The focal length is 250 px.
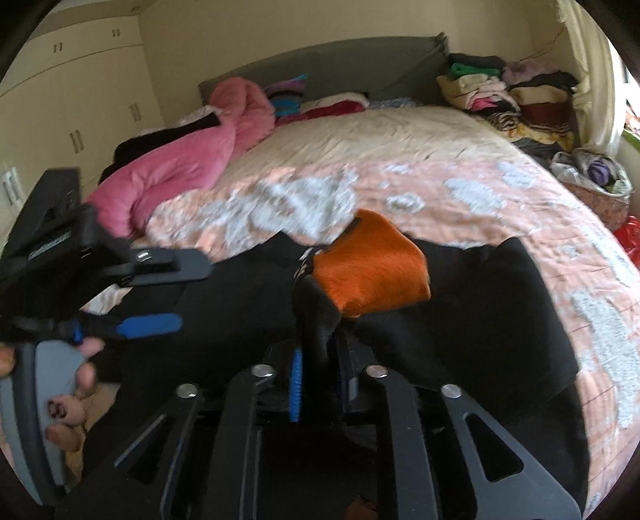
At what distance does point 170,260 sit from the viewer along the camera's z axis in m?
0.10

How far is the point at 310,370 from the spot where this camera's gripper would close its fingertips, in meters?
0.03

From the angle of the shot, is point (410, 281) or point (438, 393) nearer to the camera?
point (438, 393)

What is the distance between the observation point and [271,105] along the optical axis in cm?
142.7

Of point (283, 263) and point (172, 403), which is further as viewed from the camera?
point (283, 263)

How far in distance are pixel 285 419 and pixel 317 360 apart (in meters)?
0.04

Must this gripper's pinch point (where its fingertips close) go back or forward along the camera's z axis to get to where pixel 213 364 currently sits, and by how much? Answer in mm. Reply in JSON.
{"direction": "forward", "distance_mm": 52}

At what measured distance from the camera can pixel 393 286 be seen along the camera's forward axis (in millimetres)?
104

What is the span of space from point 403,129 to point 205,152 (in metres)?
0.70

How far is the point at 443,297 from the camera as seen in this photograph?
196 millimetres

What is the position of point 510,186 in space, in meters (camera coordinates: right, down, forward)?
(0.369, -0.147, 0.347)

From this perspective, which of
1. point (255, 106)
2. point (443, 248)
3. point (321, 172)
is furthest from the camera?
point (255, 106)

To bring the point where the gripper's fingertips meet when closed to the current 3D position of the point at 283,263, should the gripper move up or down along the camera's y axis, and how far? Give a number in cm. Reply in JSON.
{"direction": "up", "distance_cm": 3.6}

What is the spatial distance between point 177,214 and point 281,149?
1.632 ft

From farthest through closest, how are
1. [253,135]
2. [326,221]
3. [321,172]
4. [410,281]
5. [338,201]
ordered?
[253,135]
[321,172]
[338,201]
[326,221]
[410,281]

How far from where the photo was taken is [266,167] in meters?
0.68

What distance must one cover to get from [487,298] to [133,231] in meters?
0.75

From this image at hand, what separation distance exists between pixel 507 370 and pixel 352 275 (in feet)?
0.48

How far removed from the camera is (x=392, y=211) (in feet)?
1.11

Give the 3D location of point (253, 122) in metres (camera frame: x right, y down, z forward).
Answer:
(-0.360, -0.782, 1.177)

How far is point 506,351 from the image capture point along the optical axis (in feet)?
0.45

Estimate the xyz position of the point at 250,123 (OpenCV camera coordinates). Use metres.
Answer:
(-0.361, -0.746, 1.127)

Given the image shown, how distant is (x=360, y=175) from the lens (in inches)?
18.32

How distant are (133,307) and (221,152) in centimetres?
59.1

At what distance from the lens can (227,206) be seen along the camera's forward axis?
476mm

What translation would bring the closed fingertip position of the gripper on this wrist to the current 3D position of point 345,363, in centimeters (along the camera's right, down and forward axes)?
(0.9, 0.0, -4.5)

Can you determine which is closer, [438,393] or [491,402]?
[438,393]
